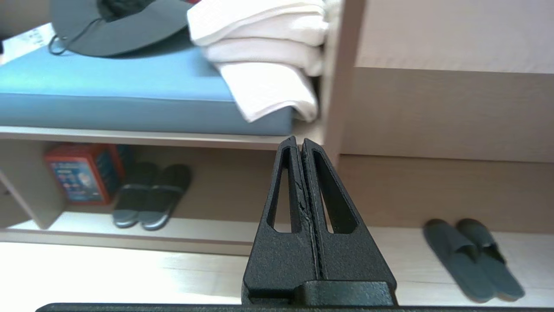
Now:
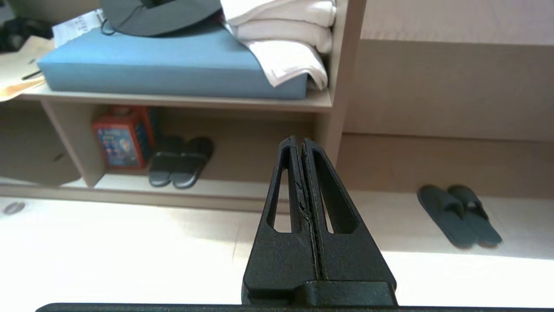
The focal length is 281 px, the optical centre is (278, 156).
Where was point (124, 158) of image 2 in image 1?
[84, 194]
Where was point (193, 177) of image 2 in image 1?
[164, 215]
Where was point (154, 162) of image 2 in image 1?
[121, 197]
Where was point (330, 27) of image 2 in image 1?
[320, 46]
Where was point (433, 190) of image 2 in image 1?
[441, 226]
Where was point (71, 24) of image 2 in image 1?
[25, 38]
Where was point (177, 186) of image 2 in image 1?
[146, 227]
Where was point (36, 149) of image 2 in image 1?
out of view
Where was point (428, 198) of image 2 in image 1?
[435, 236]
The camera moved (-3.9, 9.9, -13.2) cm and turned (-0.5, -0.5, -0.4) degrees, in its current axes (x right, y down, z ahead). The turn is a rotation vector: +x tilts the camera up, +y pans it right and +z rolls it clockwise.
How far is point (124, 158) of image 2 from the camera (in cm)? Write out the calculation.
Match in image 1: (84, 194)
Lens distortion: small
Corrected for the turn = (84, 194) rotated by (0.5, 0.5, 0.4) degrees = (88, 190)
Parallax in x = 88 − 124 = -36 px
Pixels from centre = 88 − 278 = -190 px
Depth = (focal length × move right − pixels from centre × move ahead) / parallax = (281 × (-3.9) − (-190) × (-13.2)) / (-36) = (-1095.9 − 2508) / (-36) = -3603.9 / (-36) = 100.1 cm
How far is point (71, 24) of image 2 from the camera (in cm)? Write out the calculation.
Match in image 1: (25, 38)
Lens distortion: small
Corrected for the turn = (25, 38) rotated by (0.5, 0.5, 0.4) degrees = (29, 34)
Parallax in x = 29 − 71 = -42 px
Pixels from centre = 29 − 278 = -249 px
Depth = (focal length × move right − pixels from centre × move ahead) / parallax = (281 × (-3.9) − (-249) × (-13.2)) / (-42) = (-1095.9 − 3286.8) / (-42) = -4382.7 / (-42) = 104.3 cm
